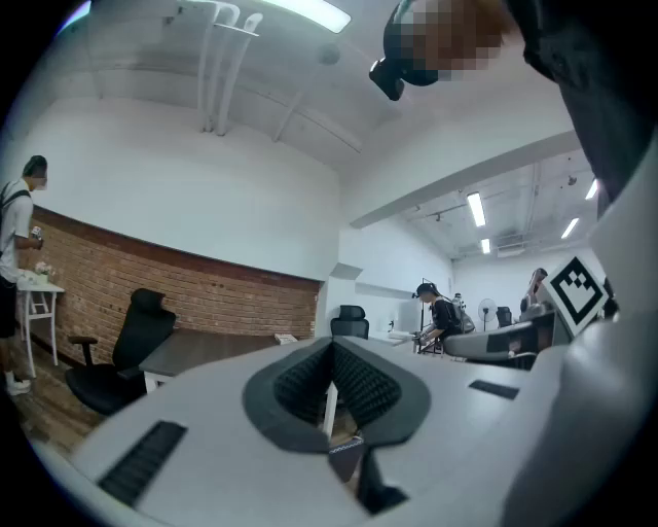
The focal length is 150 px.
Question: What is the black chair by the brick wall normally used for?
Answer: It is normally used for sitting, such as when working at a desk.

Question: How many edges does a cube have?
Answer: A cube has twelve edges.

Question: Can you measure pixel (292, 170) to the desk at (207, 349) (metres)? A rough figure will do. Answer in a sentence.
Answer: Going straight from pixel (292, 170) to the desk at (207, 349) covers 2.0m.

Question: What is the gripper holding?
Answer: The gripper does not appear to be holding anything.

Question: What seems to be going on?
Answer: A gripper is held over a light tabletop in an office-like room, but no specific task is clear.

